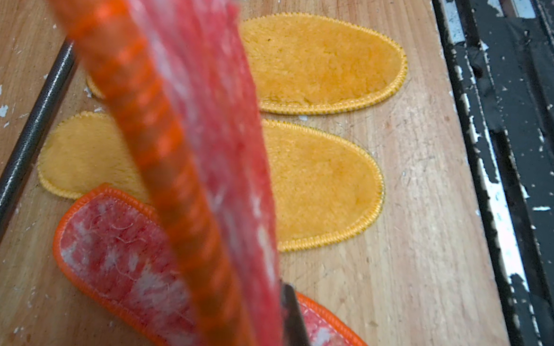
how far away is pixel [98, 305] from the camera in this shot
Answer in centimetres.
20.1 cm.
What's farther from the viewpoint: pixel [264, 81] or pixel [320, 331]?
Pixel [264, 81].
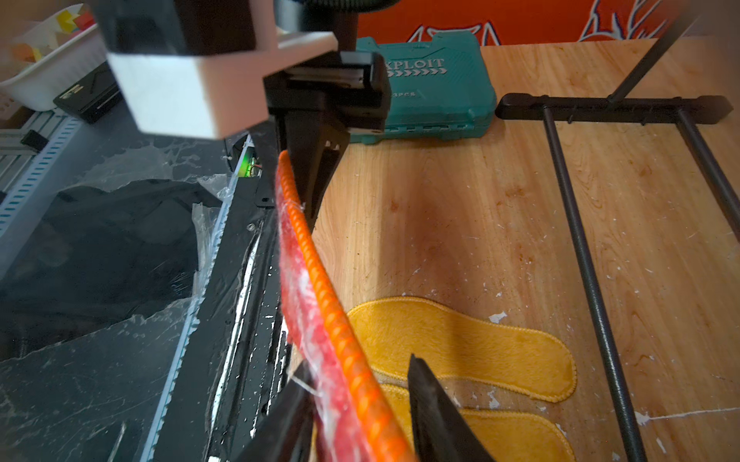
how far away is pixel [419, 89] from the camera in this shot
Answer in centimetres.
38.2 cm.
What's farther from the viewpoint: pixel [112, 255] or pixel [125, 82]?
Pixel [112, 255].
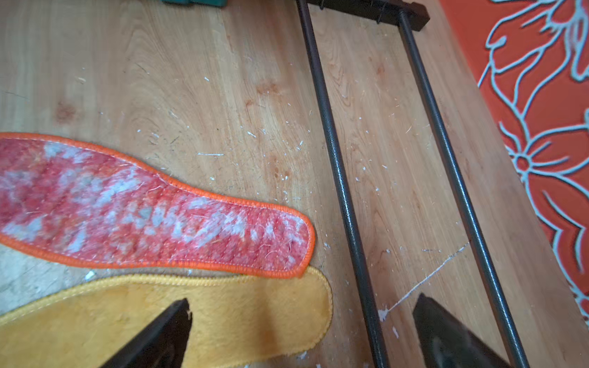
how far away is pixel [96, 156] from the camera in this shot
Answer in centimetres.
18.2 cm.
What's farther from the viewpoint: pixel [579, 238] or pixel [239, 272]?
Pixel [579, 238].
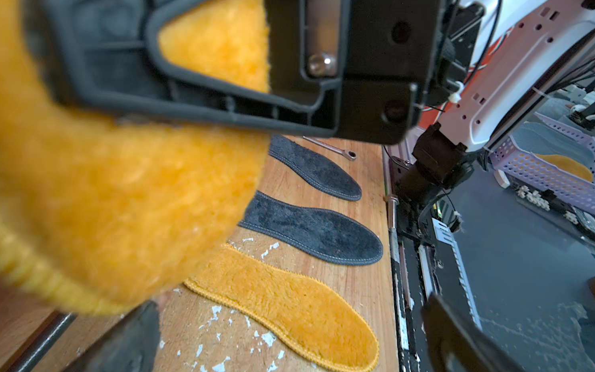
how far away is pixel [317, 337] from the camera in this shot
Answer in centimetres.
30.8 cm.
What's farther from the viewpoint: pixel [491, 369] or pixel [363, 334]?
Pixel [363, 334].
